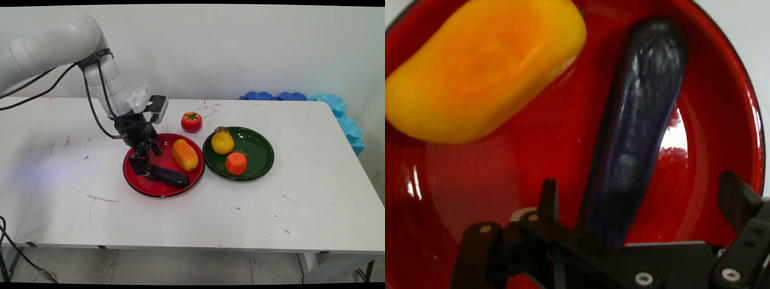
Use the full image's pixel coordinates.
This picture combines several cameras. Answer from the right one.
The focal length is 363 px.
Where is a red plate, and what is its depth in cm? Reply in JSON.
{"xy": [536, 151], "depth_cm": 23.8}
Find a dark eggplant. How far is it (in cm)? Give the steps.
Pixel: (643, 121)
Edge pixels: (602, 121), (662, 139)
Span in pixels = sqrt((662 - 602)^2 + (139 - 121)^2) = 63 px
True span ≈ 3.9 cm
Distance from the camera = focal length * true span / span in pixels = 363 * 3.9 / 63 = 22.5 cm
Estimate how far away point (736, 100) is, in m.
0.219
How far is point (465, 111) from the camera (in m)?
0.188
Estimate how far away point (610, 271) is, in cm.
9.7
